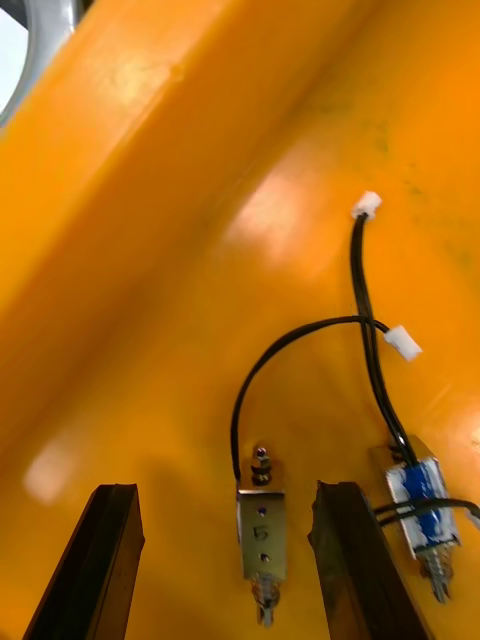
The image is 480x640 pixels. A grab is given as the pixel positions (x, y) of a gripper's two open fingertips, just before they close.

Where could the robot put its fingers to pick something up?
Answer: [[206, 524], [320, 515]]

